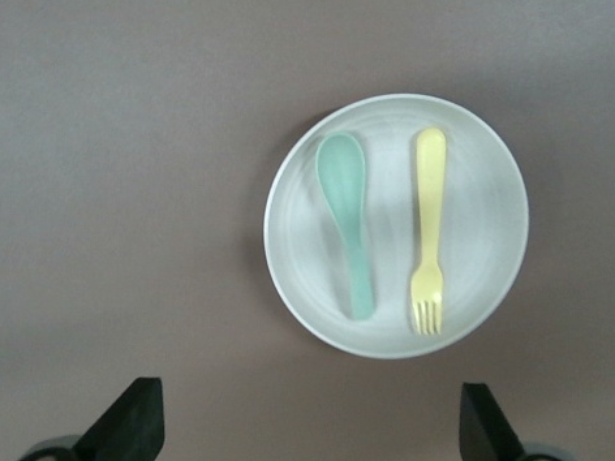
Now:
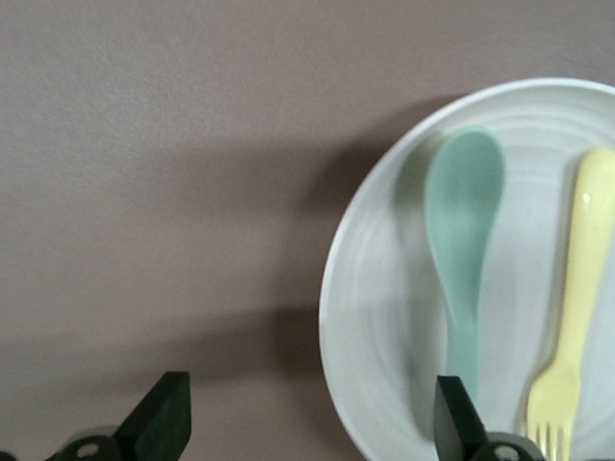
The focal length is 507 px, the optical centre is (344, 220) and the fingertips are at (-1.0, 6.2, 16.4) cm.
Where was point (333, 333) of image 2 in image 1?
[278, 263]
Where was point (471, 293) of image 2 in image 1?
[355, 229]
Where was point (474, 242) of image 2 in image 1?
[354, 199]
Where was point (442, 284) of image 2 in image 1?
[337, 226]
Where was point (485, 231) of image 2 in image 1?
[359, 192]
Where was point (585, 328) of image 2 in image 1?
[436, 239]
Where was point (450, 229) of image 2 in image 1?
[337, 194]
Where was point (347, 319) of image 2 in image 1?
[286, 255]
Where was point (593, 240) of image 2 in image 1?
[431, 185]
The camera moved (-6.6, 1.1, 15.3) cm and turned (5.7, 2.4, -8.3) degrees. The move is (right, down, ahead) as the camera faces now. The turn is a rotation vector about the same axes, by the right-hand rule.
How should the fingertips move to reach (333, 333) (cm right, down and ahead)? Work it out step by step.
Same point in image 1: (278, 263)
Lens distortion: small
Without the rotation = (278, 263) rotated by (-5.7, -2.4, 8.3) degrees = (246, 303)
Disparity in x = 246 - 333 = -87 px
Pixels from centre = 246 - 344 = -98 px
Depth = (focal length · move right - pixels from centre · move ahead) / disparity = (507 · (-6.6) - (-98) · 15.3) / (-87) = (-3346.2 - (-1499.4)) / (-87) = -1846.8 / (-87) = 21.2 cm
Right of the camera = (x - centre x) · depth / focal length = (333 - 344) · 21.2 / 507 = -0.5 cm
Down from the camera = (y - centre y) · depth / focal length = (333 - 220) · 21.2 / 507 = 4.7 cm
Offset = (right, down, depth) - fingertips = (-0.5, 4.7, 21.2) - (-1.0, 6.2, 16.4) = (0.5, -1.5, 4.8) cm
Would closing now pinch that exact spot? no
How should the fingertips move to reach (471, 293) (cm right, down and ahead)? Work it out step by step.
Same point in image 1: (355, 229)
Lens distortion: small
Without the rotation = (355, 229) rotated by (-5.7, -2.4, 8.3) degrees = (329, 280)
Disparity in x = 329 - 471 = -142 px
Pixels from centre = 329 - 344 = -15 px
Depth = (focal length · move right - pixels from centre · move ahead) / disparity = (507 · (-6.6) - (-15) · 15.3) / (-142) = (-3346.2 - (-229.5)) / (-142) = -3116.7 / (-142) = 21.9 cm
Right of the camera = (x - centre x) · depth / focal length = (471 - 344) · 21.9 / 507 = 5.5 cm
Down from the camera = (y - centre y) · depth / focal length = (293 - 220) · 21.9 / 507 = 3.2 cm
Offset = (right, down, depth) - fingertips = (5.5, 3.2, 21.9) - (-1.0, 6.2, 16.4) = (6.5, -3.0, 5.5) cm
Would closing now pinch that exact spot? no
